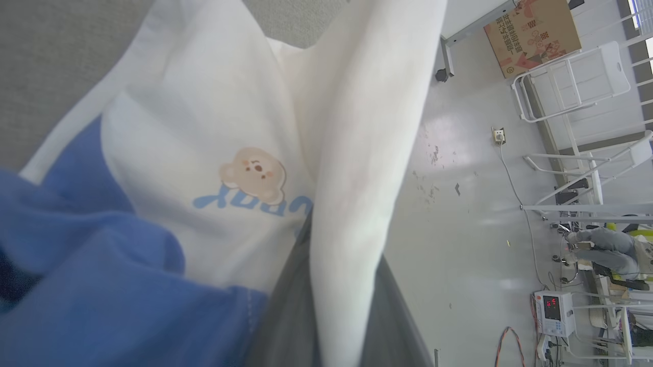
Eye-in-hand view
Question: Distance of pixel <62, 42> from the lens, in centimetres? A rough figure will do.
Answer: 11 centimetres.

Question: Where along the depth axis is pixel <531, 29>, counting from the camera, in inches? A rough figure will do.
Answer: 74 inches.

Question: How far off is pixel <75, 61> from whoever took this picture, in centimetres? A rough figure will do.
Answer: 11 centimetres.

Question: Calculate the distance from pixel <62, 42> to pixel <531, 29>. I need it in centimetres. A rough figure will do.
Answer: 271 centimetres.

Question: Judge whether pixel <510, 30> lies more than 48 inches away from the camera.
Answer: Yes.

